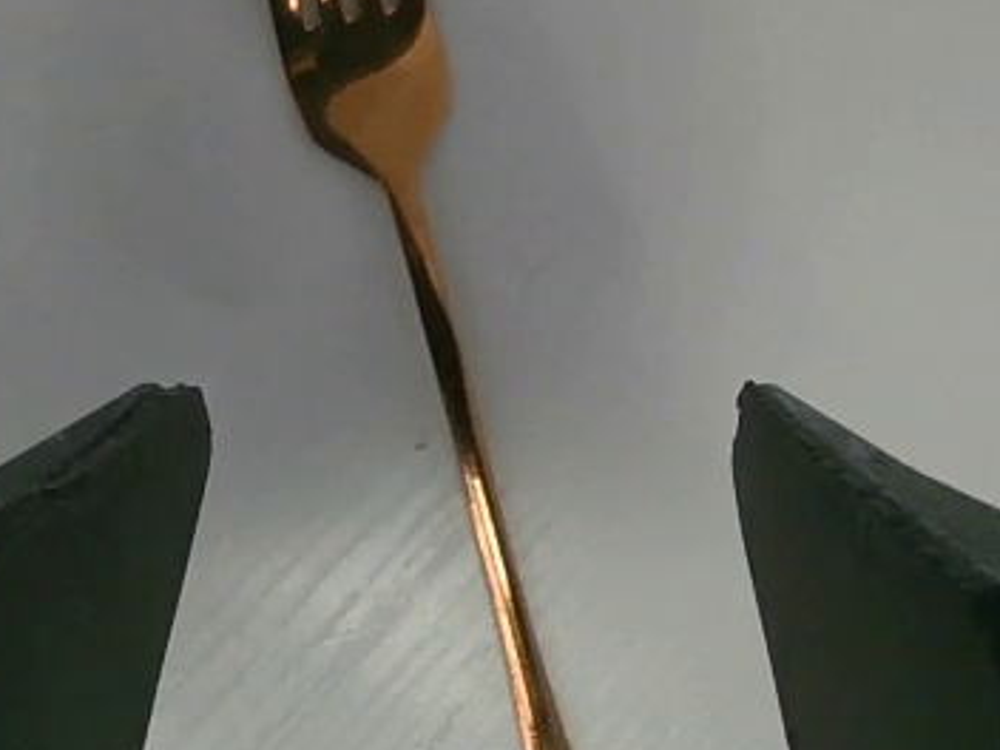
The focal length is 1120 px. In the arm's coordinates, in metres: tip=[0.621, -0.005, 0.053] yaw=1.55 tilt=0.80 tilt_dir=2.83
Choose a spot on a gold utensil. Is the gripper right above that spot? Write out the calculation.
Gold utensil: pixel (362, 61)
Going straight down, the gripper lands at: (414, 366)
Error right in the picture ≈ -0.009 m
Error up in the picture ≈ 0.047 m
Picture right, in the arm's axes = (cos(yaw), sin(yaw)) = (cos(1.55), sin(1.55)) = (0.021, 1.000)
Picture up, in the arm's axes = (-sin(yaw), cos(yaw)) = (-1.000, 0.021)
Move = error right × picture right + error up × picture up = -0.009 × (0.021, 1.000) + 0.047 × (-1.000, 0.021) = (-0.047, -0.008) m
New position = tip + move = (0.621, -0.005) + (-0.047, -0.008) = (0.574, -0.013) m
Distance to move = √((-0.047)² + (-0.008)²) = 0.048 m
Lined up (within 0.02 m)? 0.048 ≥ 0.02, so no
